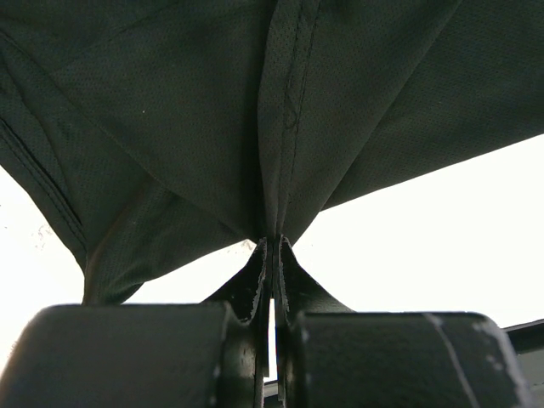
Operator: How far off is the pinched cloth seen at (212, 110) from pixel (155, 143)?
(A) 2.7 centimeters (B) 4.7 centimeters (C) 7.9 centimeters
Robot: A
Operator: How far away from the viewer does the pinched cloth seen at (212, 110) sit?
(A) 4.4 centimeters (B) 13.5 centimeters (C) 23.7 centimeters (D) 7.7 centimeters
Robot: B
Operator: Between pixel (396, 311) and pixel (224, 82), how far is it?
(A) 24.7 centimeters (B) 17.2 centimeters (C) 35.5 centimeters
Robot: B
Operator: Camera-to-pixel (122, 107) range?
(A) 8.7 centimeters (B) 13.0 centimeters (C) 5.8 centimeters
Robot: B
